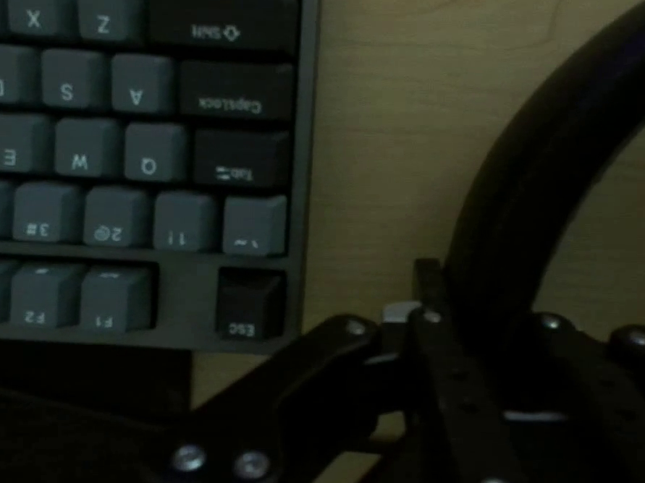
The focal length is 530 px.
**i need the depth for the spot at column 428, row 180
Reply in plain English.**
The spot at column 428, row 180 is at a depth of 7.0 in.

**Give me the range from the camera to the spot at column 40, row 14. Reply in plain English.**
The camera sees the spot at column 40, row 14 at a depth of 6.3 in.

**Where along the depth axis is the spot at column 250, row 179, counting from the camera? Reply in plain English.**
The spot at column 250, row 179 has a depth from the camera of 6.2 in.

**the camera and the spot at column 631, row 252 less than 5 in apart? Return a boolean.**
false

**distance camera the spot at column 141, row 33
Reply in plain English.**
Along the camera's viewing axis, the spot at column 141, row 33 is 6.3 in out.

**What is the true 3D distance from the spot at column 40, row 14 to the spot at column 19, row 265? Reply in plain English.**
The distance from the spot at column 40, row 14 to the spot at column 19, row 265 is 2.9 in.

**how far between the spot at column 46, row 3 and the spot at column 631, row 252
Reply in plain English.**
The segment joining the spot at column 46, row 3 and the spot at column 631, row 252 has a length of 7.9 in.

